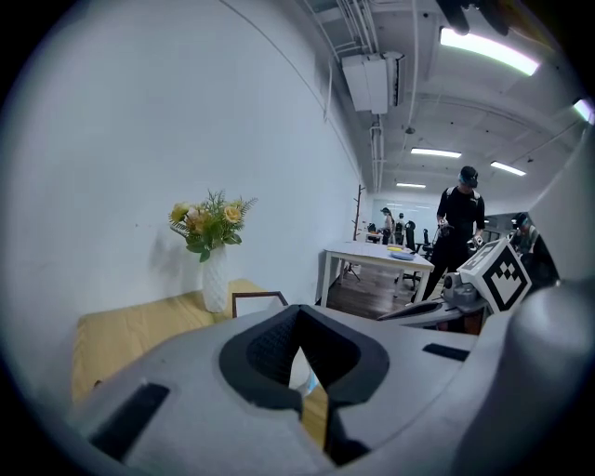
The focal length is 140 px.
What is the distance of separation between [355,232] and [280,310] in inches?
97.85

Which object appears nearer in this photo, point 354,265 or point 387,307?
point 387,307

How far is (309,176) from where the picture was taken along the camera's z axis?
1011mm

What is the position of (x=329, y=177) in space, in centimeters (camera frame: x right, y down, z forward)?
(33.6, -63.8, 139.3)

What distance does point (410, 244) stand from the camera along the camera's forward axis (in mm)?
2131

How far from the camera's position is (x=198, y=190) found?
0.388m

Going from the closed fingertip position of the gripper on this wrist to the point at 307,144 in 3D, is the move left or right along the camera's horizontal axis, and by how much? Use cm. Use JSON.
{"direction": "right", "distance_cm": 6.4}

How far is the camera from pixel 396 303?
1.638 metres

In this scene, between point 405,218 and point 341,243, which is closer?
point 341,243

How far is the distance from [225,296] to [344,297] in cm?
179.8

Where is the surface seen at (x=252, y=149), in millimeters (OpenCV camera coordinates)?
(-199, -390, 543)

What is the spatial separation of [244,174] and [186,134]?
26.3cm

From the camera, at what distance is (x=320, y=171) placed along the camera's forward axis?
1.181m

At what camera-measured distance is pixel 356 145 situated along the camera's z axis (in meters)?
2.733

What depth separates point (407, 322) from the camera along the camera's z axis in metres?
0.117

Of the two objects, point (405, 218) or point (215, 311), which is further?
point (405, 218)

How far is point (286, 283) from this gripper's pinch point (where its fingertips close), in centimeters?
83.6

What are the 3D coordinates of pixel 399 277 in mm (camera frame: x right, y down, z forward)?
(1516, 598, 1789)

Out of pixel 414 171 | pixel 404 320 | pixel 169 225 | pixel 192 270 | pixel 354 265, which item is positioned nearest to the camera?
pixel 404 320

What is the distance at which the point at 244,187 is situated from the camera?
54.6 centimetres

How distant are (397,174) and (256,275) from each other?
18.139 ft

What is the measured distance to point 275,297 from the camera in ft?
1.130

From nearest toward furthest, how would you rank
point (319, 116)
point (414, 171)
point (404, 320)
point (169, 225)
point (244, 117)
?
point (404, 320) < point (169, 225) < point (244, 117) < point (319, 116) < point (414, 171)

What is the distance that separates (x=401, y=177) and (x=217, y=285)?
18.777 ft

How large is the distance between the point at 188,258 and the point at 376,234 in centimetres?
429.7

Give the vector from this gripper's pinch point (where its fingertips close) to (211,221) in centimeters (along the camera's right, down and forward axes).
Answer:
(-20.0, -8.9, 17.4)

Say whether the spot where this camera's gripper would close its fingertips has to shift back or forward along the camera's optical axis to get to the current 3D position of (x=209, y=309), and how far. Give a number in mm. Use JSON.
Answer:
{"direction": "forward", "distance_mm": 224}
